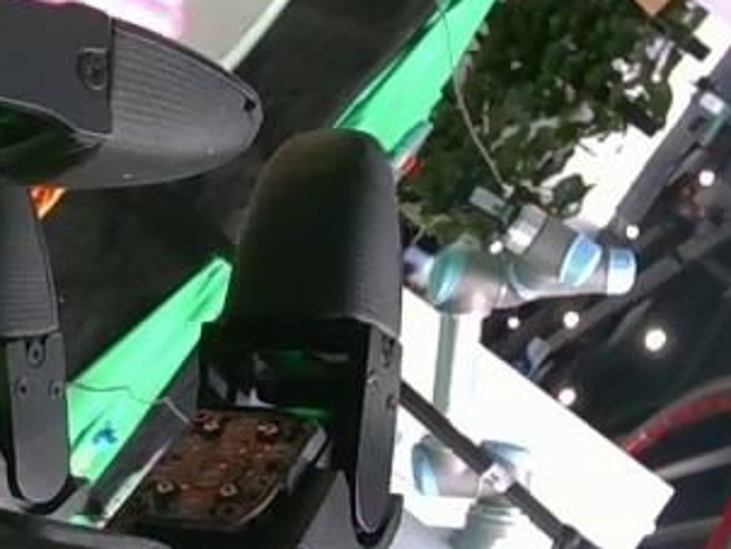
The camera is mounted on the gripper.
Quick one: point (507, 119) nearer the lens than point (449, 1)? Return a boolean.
false
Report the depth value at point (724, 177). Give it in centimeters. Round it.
685 cm
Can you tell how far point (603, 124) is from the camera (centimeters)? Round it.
475 cm
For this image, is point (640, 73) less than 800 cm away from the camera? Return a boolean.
true
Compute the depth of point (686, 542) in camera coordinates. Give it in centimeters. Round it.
502 cm
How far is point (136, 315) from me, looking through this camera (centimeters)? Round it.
104 cm
